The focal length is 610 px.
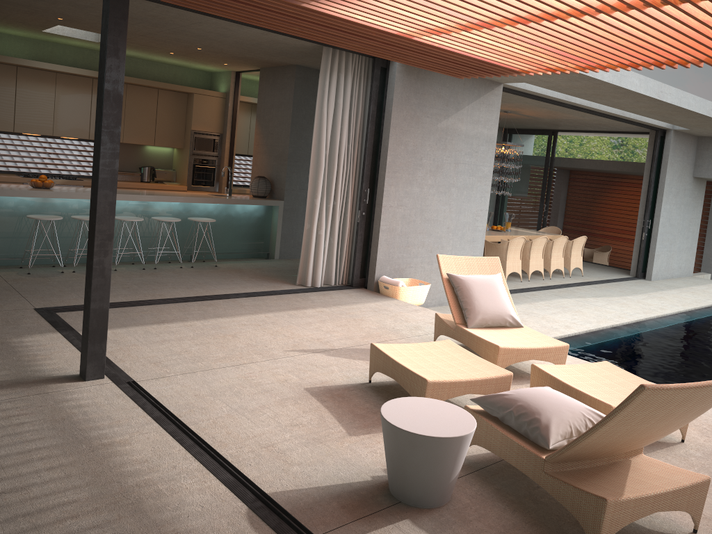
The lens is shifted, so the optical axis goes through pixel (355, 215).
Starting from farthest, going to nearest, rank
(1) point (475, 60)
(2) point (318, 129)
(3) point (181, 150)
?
(3) point (181, 150) > (2) point (318, 129) > (1) point (475, 60)

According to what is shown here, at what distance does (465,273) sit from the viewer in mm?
5763

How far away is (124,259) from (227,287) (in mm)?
1789

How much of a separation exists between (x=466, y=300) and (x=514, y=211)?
39.1 ft

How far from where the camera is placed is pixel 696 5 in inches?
151

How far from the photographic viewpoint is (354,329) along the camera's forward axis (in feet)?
19.4

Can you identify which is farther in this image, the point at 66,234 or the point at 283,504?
the point at 66,234

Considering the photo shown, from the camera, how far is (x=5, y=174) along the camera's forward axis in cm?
917

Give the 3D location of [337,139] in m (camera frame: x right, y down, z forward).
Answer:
(-0.23, -0.94, 7.59)

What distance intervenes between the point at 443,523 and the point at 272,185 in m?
7.25

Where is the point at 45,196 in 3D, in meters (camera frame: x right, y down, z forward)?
(-3.61, -0.22, 7.14)

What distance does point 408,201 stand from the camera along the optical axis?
26.3 feet

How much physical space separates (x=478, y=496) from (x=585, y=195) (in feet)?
57.7

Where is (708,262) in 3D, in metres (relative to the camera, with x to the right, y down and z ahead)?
(9.33, 1.25, 16.27)

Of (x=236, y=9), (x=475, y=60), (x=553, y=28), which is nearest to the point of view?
(x=553, y=28)

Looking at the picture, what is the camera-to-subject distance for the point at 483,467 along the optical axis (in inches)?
133

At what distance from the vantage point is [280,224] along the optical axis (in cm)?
937

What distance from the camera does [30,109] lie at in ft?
29.4

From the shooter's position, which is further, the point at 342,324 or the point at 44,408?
the point at 342,324

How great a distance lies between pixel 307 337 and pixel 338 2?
113 inches

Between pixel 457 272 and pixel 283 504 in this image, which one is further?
pixel 457 272

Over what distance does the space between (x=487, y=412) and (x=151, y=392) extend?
212cm

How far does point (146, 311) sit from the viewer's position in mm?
5836
